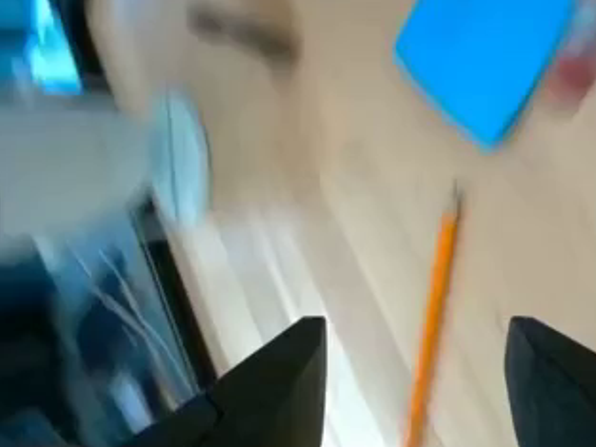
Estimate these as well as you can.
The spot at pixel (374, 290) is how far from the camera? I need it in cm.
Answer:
34.3 cm.
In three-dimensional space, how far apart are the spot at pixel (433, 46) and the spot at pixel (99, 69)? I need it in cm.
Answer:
48.3 cm.
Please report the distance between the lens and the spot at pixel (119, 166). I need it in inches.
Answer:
19.0 in.
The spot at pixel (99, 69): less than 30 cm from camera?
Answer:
No.
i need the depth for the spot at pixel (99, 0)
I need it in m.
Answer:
0.646 m.
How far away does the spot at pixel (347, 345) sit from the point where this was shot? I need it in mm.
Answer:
370 mm.
